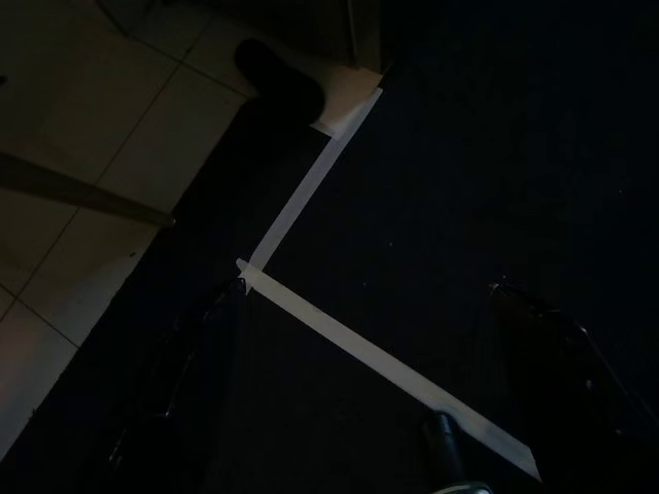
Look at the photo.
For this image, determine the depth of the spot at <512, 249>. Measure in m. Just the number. 0.609
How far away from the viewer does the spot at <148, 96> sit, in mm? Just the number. 762
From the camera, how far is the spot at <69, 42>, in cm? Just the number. 82.5
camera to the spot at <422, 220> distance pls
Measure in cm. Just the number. 63.0
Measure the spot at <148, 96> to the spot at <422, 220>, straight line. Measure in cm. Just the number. 54.1
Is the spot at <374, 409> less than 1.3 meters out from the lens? Yes.
